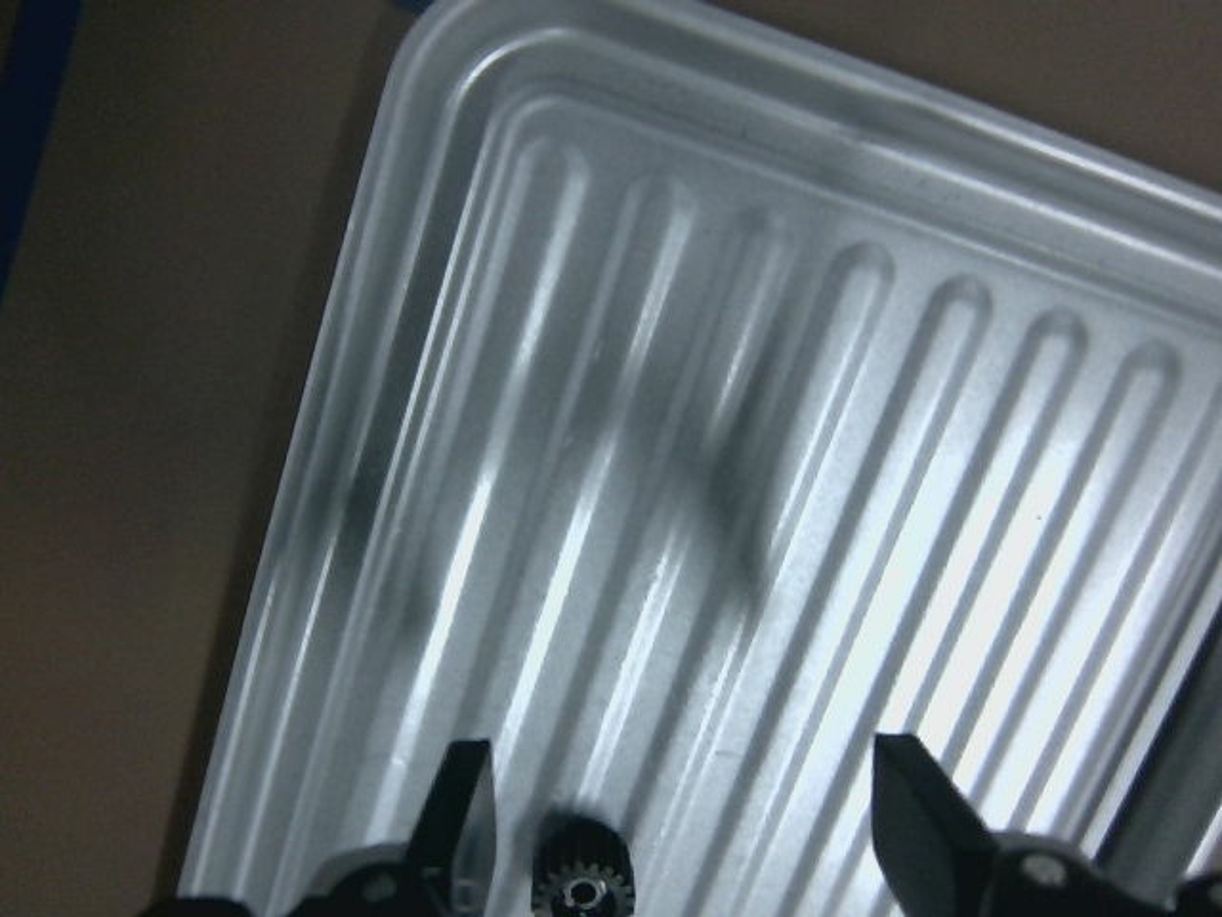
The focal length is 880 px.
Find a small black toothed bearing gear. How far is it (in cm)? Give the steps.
Location: (583, 868)
Endpoints: (535, 867), (631, 867)
Size in the image = 631 - 535 = 96 px
Actual size ≈ 2.0 cm
Distance = focal length · actual size / size in the image = 880 · 2.0 / 96 = 18.3 cm
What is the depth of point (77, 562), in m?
0.173
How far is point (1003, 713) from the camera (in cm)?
18.7
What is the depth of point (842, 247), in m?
0.164
